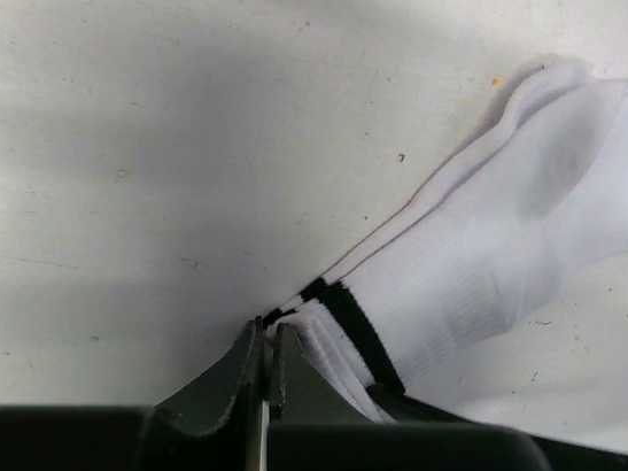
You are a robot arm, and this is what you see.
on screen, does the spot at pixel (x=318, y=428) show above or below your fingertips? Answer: below
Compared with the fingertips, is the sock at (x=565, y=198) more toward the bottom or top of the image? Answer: top
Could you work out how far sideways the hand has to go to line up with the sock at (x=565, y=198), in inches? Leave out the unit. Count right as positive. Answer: 4.7
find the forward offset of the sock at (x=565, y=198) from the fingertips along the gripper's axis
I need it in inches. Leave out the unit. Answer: 2.6
